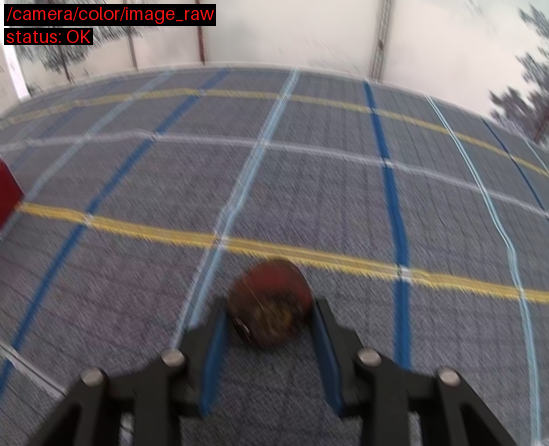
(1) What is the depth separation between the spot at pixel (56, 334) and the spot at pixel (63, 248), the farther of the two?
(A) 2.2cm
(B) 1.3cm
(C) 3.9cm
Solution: C
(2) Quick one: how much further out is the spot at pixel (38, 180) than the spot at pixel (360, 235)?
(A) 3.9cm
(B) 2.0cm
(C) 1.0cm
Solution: A
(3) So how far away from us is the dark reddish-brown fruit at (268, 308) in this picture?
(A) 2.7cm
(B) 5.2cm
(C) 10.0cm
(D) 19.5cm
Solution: C
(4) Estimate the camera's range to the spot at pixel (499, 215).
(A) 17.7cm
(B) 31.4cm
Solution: A
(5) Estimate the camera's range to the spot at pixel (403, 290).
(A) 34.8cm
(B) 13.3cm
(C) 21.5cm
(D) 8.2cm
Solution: B
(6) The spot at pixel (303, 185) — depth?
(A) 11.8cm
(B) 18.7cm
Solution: B
